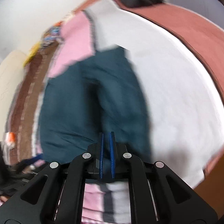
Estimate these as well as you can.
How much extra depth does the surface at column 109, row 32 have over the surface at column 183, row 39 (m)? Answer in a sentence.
The distance from the camera to the surface at column 109, row 32 minus the distance to the surface at column 183, row 39 comes out to 0.22 m.
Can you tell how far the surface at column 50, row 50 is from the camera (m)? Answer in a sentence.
The depth of the surface at column 50, row 50 is 0.97 m.
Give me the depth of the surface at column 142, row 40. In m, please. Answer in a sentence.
Looking through the camera, the surface at column 142, row 40 is about 0.33 m away.
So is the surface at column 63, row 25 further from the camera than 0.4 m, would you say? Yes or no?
yes
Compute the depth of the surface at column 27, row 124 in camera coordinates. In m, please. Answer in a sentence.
The surface at column 27, row 124 sits 0.53 m from the camera.
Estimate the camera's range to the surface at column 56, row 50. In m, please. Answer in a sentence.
The surface at column 56, row 50 is at a depth of 0.82 m.
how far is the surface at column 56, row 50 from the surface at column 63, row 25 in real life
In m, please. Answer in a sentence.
Going straight from the surface at column 63, row 25 to the surface at column 56, row 50 covers 0.47 m.
